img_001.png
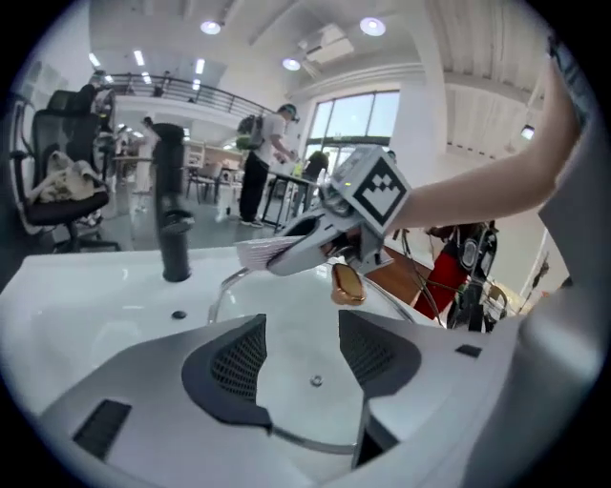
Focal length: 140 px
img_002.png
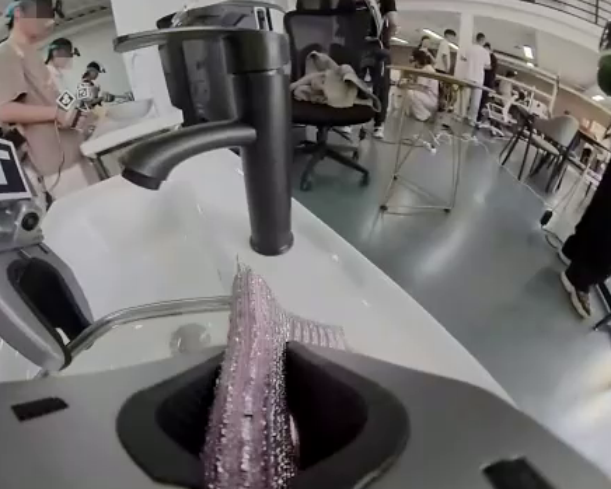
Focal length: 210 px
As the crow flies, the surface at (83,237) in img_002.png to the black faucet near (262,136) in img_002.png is 40 cm.
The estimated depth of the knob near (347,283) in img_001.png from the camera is 15 cm.
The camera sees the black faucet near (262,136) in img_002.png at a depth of 13 cm.
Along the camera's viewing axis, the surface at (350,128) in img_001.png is 366 cm out.
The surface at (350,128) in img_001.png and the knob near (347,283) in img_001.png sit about 520 cm from each other.
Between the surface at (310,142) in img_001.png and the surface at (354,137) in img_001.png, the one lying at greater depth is the surface at (310,142) in img_001.png.
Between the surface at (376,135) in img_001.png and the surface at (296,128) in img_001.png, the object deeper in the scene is the surface at (296,128) in img_001.png.
